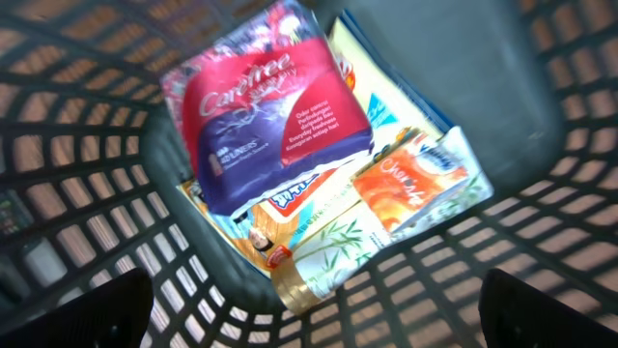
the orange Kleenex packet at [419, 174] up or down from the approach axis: down
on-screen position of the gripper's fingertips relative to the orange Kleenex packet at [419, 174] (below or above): below
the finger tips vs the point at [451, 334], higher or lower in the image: higher
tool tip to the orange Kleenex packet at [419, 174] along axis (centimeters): 15
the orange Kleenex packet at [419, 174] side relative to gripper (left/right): right
